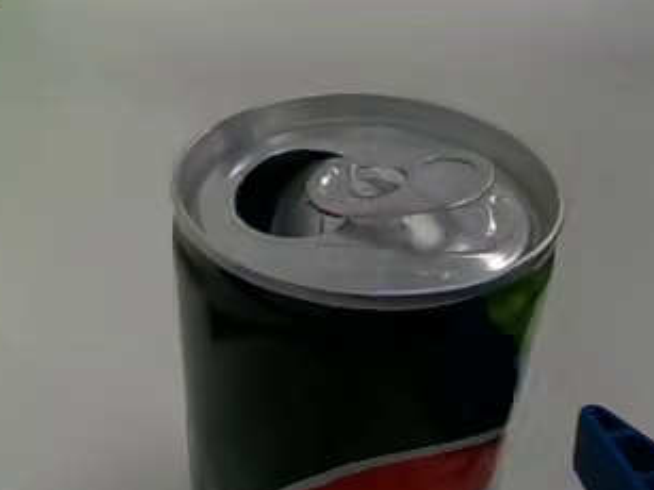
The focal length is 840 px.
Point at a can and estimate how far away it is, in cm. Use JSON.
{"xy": [354, 322], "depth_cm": 9.6}
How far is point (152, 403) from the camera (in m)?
0.216
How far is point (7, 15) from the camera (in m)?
0.467
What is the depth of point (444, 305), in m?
0.096
